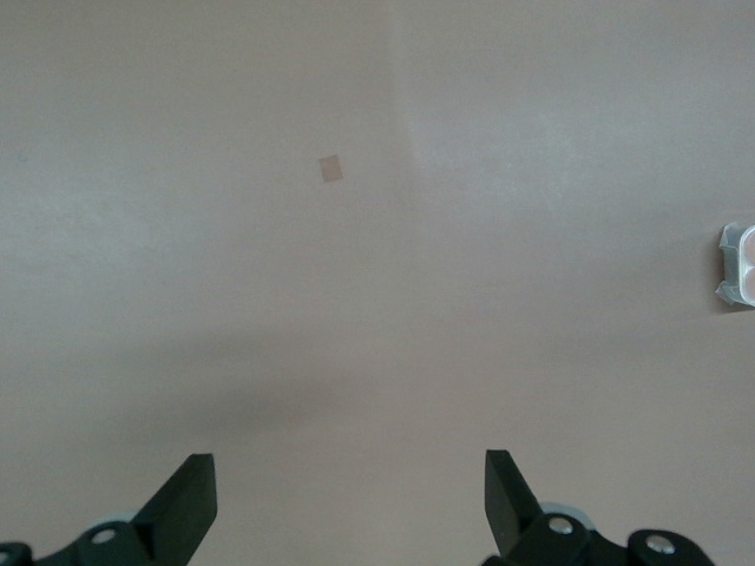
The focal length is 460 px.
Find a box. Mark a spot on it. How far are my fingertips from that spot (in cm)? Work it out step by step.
Where the fingertips would meet: pixel (352, 460), depth: about 16.4 cm
Box: pixel (736, 267), depth: about 55.8 cm
Ahead = object depth - fingertip depth = 55.8 - 16.4 = 39.4 cm
Right of the fingertips: about 44.8 cm
Down from the fingertips: about -8.8 cm
Straight-line distance = sqrt(ahead^2 + right^2 + down^2) = sqrt(39.4^2 + 44.8^2 + (-8.8)^2) = 60.3 cm
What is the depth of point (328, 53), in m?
0.541
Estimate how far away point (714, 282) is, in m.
0.580
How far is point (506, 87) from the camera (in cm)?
54.9
